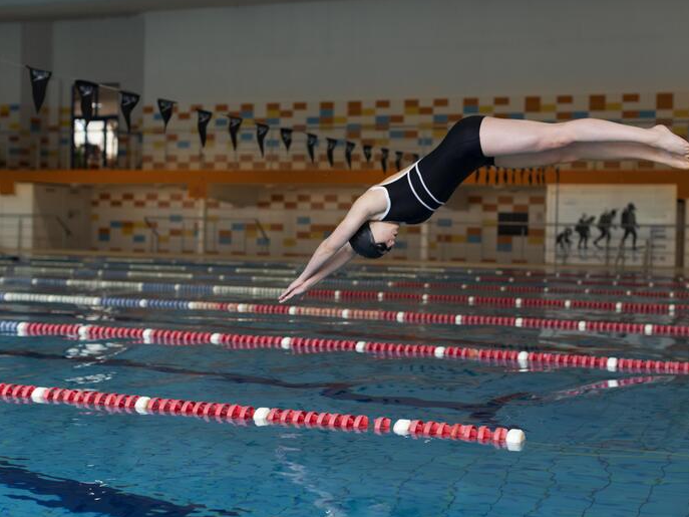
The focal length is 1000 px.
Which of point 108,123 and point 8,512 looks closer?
point 8,512

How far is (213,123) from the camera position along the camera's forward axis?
75.5ft

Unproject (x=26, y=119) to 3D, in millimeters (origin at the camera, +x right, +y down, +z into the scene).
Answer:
(-7678, -3342, 24094)

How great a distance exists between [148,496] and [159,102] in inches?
510

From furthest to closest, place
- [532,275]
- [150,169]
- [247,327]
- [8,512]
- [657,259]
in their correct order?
1. [150,169]
2. [657,259]
3. [532,275]
4. [247,327]
5. [8,512]

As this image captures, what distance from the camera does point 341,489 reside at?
3.52 metres

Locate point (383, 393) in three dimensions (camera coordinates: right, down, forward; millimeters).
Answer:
(214, 736, 5453)

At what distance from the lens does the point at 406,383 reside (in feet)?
18.9

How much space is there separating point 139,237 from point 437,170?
64.6ft

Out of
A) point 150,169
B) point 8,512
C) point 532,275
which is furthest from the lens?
point 150,169

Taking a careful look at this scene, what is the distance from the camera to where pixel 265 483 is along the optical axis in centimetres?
358

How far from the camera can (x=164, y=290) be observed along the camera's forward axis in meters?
12.0

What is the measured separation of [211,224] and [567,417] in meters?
18.5

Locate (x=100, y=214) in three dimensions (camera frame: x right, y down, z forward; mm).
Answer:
(-5851, -1059, 23944)

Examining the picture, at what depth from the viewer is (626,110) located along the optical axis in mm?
20132

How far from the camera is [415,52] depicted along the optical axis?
70.2ft

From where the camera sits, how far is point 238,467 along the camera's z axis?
12.5ft

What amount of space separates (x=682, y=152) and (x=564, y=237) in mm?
15598

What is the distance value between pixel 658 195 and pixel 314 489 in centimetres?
1678

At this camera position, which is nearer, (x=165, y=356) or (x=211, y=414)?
(x=211, y=414)

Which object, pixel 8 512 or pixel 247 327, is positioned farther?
pixel 247 327

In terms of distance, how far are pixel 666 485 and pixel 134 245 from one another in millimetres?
20898

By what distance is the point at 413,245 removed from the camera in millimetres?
21631
